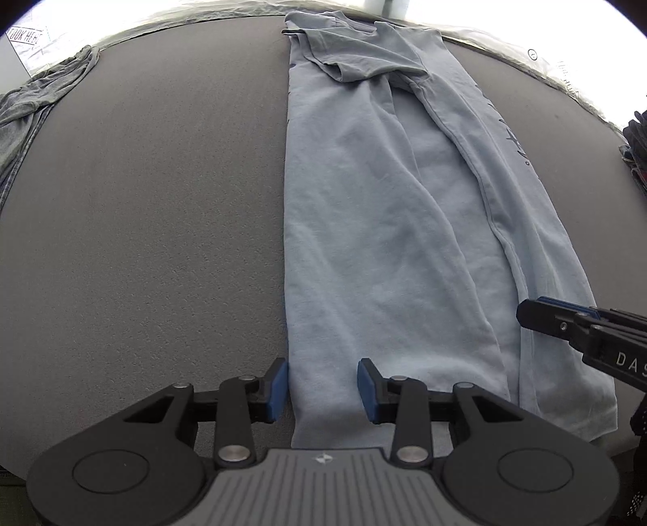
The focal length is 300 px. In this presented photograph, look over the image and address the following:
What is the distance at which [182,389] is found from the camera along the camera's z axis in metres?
0.09

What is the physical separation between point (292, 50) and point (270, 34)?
115 mm

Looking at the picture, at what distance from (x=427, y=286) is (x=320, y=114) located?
17.7 cm

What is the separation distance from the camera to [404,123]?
258 millimetres

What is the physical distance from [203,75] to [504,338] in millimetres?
415

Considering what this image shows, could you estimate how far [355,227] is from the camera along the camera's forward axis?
0.642ft

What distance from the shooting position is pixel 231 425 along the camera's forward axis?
7.0 cm

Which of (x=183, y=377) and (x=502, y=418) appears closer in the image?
(x=502, y=418)

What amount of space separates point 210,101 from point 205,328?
0.24m

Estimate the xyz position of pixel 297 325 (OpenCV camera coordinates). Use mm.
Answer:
(-14, 18, 164)

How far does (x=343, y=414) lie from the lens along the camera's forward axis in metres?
0.14

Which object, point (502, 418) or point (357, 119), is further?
point (357, 119)

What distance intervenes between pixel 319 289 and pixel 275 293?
0.03m

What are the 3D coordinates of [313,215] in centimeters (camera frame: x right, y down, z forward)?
(-0.6, -5.0, 19.4)

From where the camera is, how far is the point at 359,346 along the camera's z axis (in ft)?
0.54

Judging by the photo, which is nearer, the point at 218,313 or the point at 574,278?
the point at 218,313

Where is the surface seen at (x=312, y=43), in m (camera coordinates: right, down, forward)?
(-0.013, -0.302, 0.275)

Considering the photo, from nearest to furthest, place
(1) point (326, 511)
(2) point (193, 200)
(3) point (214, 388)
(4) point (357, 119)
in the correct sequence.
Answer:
(1) point (326, 511), (3) point (214, 388), (2) point (193, 200), (4) point (357, 119)

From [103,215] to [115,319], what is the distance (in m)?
0.10

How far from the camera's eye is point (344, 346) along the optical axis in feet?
0.53

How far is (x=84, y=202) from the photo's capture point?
19.8 centimetres

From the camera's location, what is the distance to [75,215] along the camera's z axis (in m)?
0.19

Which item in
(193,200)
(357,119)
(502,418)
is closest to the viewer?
(502,418)
